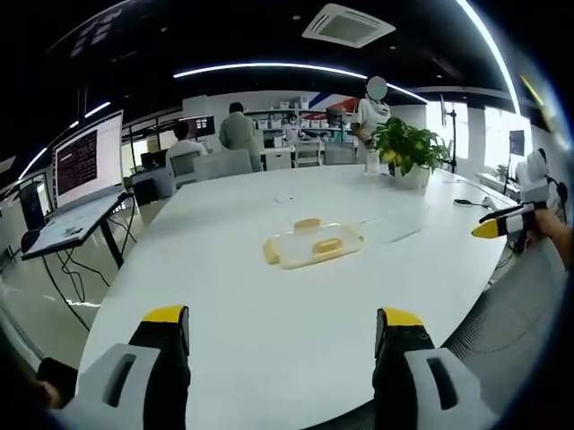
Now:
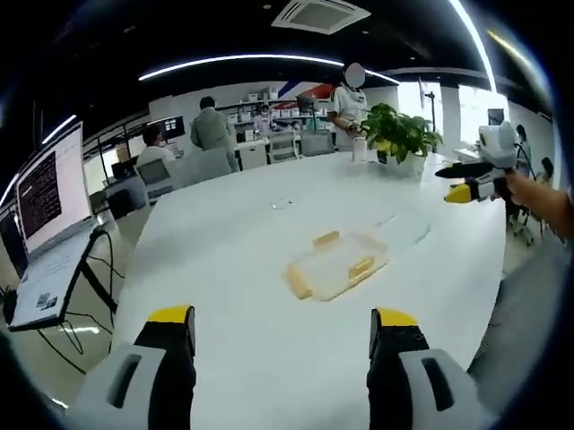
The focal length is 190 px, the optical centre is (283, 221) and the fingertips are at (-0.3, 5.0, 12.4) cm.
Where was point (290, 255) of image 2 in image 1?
[272, 233]
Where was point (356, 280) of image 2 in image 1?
[321, 258]
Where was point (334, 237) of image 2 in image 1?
[314, 224]
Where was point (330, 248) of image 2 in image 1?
[308, 231]
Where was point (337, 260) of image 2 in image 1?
[309, 239]
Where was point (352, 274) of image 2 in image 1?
[317, 250]
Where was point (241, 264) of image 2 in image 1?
[233, 238]
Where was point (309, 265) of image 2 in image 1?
[283, 241]
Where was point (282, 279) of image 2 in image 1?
[260, 250]
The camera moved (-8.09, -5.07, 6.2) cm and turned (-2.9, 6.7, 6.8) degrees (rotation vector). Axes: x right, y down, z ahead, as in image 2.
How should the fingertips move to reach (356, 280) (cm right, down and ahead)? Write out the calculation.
Match in image 1: (321, 258)
Lens distortion: too large to triangulate
Depth ≈ 27.9 cm
Right of the camera ≈ 11.6 cm
Down from the camera ≈ 9.5 cm
From the fingertips = (right, down, depth) − fingertips = (11.6, 9.5, 27.9) − (-0.3, 5.0, 12.4) = (11.9, 4.5, 15.5) cm
Would the fingertips close on that exact spot? no
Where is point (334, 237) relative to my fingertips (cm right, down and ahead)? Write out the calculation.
Match in image 1: (314, 224)
Lens distortion: small
With the camera's turn undone = (314, 224) rotated by (2.9, -6.7, -6.8) degrees = (291, 212)
Shift in x = 291 − 334 = -43 px
Pixels from centre = 291 − 283 = 8 px
Depth = (focal length × move right − pixels from centre × move ahead) ÷ shift = (190 × (-8.09) − 8 × 6.2) ÷ (-43) = (-1537.1 − 49.6) ÷ (-43) = -1586.7 ÷ (-43) = 36.9 cm
Right of the camera = (x − centre x) × depth ÷ focal length = (334 − 283) × 36.9 ÷ 190 = 9.9 cm
Down from the camera = (y − centre y) × depth ÷ focal length = (237 − 221) × 36.9 ÷ 190 = 3.1 cm
From the fingertips = (right, down, depth) − fingertips = (9.9, 3.1, 36.9) − (-0.3, 5.0, 12.4) = (10.2, -1.9, 24.5) cm
Would the fingertips close on that exact spot? no
